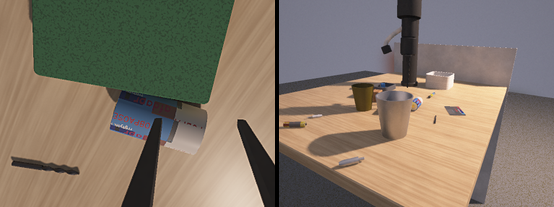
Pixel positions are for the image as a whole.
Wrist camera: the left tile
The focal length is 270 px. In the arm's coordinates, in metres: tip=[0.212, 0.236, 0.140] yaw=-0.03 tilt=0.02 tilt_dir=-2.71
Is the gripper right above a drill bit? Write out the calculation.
Drill bit: at (42, 168)
Where the gripper would land: (195, 83)
Gap right in the image ≈ -0.125 m
Gap up in the image ≈ -0.090 m
Image right, in the arm's axes = (cos(yaw), sin(yaw)) = (cos(-0.03), sin(-0.03)) = (1.000, -0.030)
Image up, in the arm's axes = (-sin(yaw), cos(yaw)) = (0.030, 1.000)
Move = gap right × image right + gap up × image up = -0.125 × (1.000, -0.030) + (-0.090) × (0.030, 1.000) = (-0.128, -0.086) m
Goal = tip + move = (0.212, 0.236) + (-0.128, -0.086) = (0.084, 0.150) m
Length of the move = √((-0.128)² + (-0.086)²) = 0.154 m
Lined up (within 0.02 m)? 0.154 ≥ 0.02, so no
